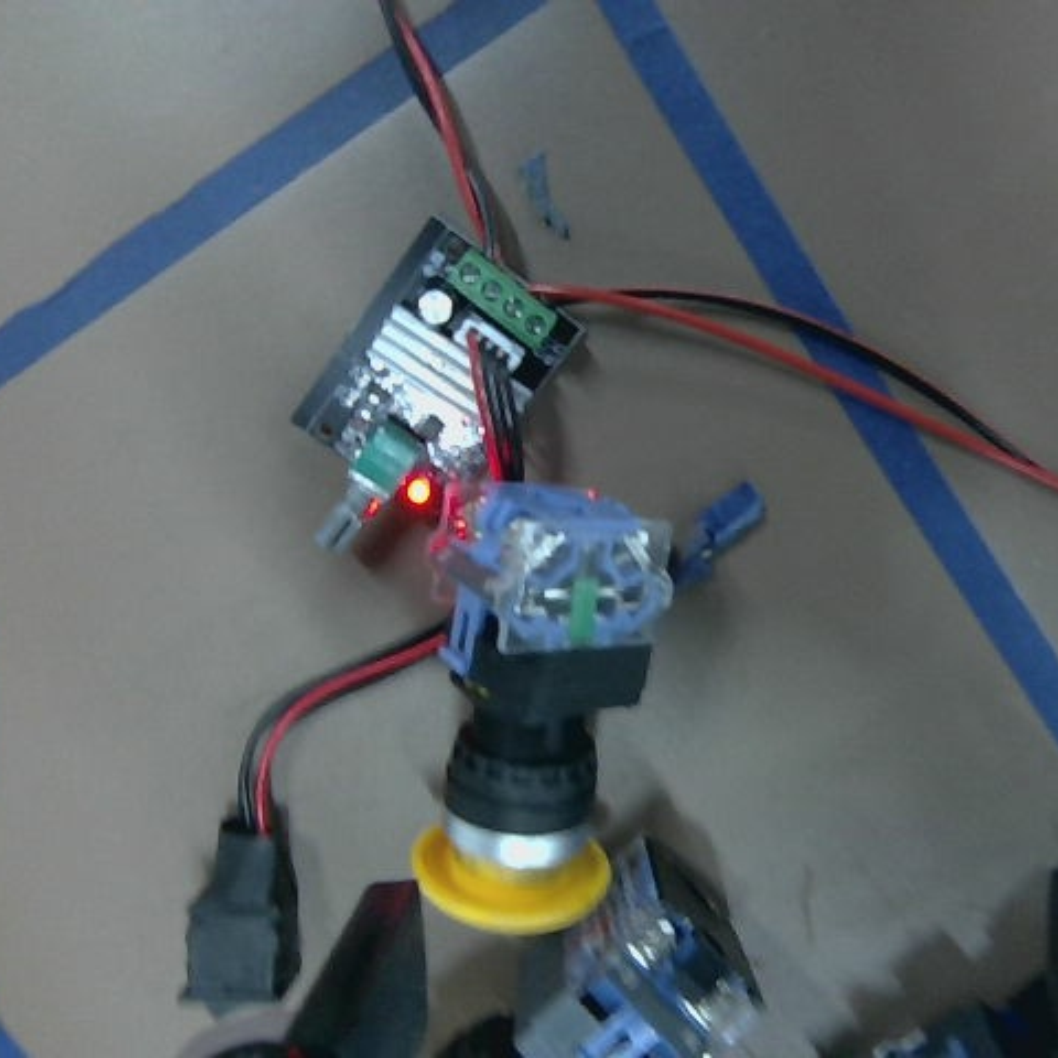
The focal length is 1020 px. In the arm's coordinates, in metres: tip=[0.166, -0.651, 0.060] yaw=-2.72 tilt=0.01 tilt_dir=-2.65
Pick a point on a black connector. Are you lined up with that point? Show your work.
Black connector: at (241, 935)
Spot straight below the gripper: (705, 766)
Gap right in the image ~ -0.098 m
Gap up in the image ~ -0.030 m
Image right, in the arm's axes = (cos(yaw), sin(yaw)) = (cos(-2.72), sin(-2.72)) = (-0.912, -0.409)
Image up, in the arm's axes = (-sin(yaw), cos(yaw)) = (0.409, -0.912)
Move = gap right * image right + gap up * image up = -0.098 * (-0.912, -0.409) + (-0.030) * (0.409, -0.912) = (0.077, 0.067) m
New position = tip + move = (0.166, -0.651) + (0.077, 0.067) = (0.243, -0.584) m
Length of the move = sqrt(0.077**2 + 0.067**2) = 0.102 m
Lined up (within 0.02 m)? 0.102 >= 0.02, so no
